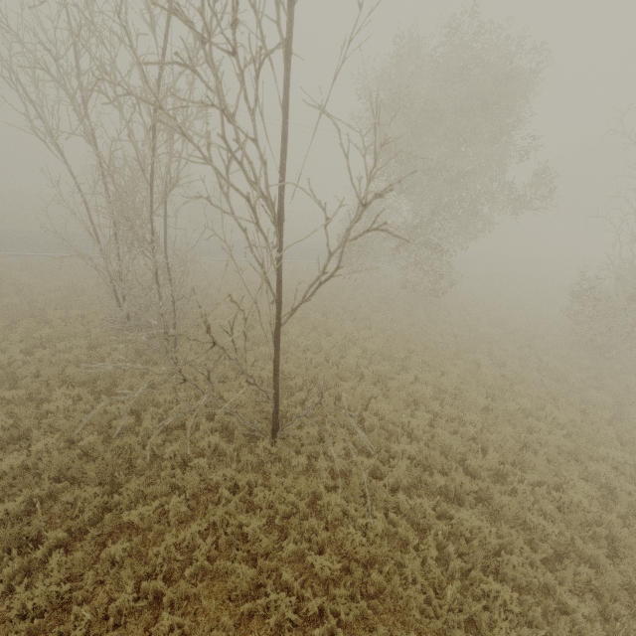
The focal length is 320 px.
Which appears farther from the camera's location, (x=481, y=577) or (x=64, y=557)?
(x=481, y=577)

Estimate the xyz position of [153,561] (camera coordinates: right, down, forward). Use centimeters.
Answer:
(-302, 447, 583)

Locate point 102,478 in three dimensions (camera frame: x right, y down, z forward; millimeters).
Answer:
(-4963, 3702, 7336)

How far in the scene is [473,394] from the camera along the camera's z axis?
443 inches

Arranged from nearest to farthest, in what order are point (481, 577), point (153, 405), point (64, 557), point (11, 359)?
point (64, 557)
point (481, 577)
point (153, 405)
point (11, 359)

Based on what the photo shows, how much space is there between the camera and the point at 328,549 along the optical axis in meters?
6.12

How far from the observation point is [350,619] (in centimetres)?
533

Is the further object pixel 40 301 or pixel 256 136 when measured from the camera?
pixel 40 301

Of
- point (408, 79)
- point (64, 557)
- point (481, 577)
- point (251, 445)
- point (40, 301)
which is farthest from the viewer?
point (408, 79)

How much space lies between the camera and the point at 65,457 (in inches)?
305

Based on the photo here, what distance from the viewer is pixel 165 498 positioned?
701 cm

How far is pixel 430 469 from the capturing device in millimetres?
8680

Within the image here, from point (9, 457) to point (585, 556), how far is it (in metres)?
13.0

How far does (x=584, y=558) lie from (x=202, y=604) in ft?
25.8

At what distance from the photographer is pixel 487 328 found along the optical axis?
648 inches

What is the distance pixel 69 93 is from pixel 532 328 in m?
21.7

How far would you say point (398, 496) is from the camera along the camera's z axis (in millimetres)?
7418

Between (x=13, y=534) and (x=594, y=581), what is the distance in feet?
36.4

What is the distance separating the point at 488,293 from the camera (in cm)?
2217

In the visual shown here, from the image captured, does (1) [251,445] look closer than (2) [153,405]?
Yes

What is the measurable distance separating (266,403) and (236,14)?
8.56 metres

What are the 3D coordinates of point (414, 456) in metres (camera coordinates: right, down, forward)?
(2.71, 3.88, 8.91)
